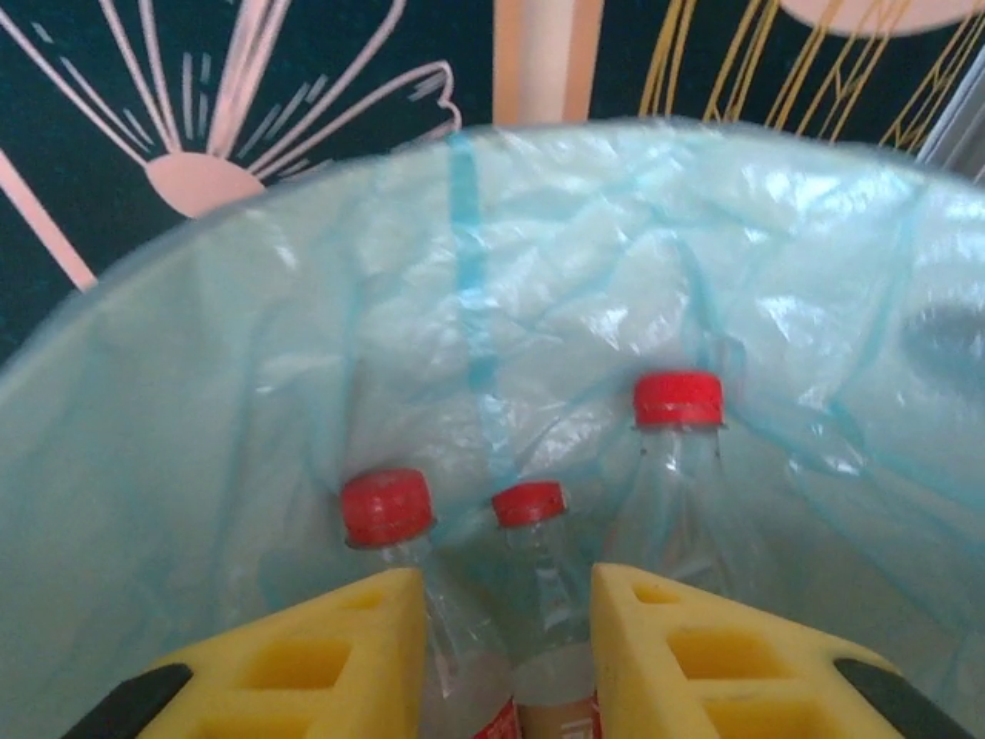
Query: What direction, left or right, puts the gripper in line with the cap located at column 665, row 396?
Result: right
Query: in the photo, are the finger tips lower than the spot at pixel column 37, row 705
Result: no
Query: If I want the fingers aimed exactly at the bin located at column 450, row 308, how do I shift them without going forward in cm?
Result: left: 1.5, up: 1.1
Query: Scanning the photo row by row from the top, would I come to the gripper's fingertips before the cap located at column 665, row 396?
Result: no
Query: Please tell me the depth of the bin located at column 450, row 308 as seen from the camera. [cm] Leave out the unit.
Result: 17.8
